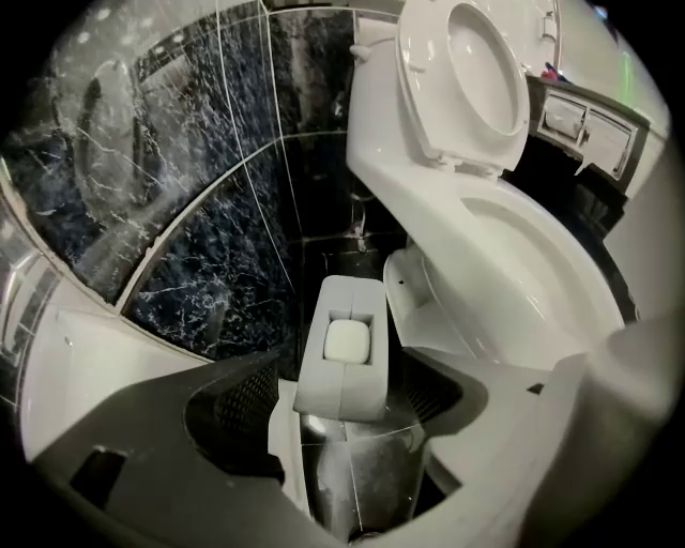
Looking at point (462, 292) and point (360, 267), the one further back is point (360, 267).
Along the camera's viewing axis, point (213, 345) is 4.4 in out.
The nearer to the camera, of point (216, 321) and point (234, 229), is point (216, 321).
Of the two, point (313, 131) and point (262, 137), the farther is point (313, 131).
The straight-line distance between point (313, 131) and point (462, 292) is 22.2 in.
As the crow flies, point (216, 321) to point (213, 345) is 0.9 in.
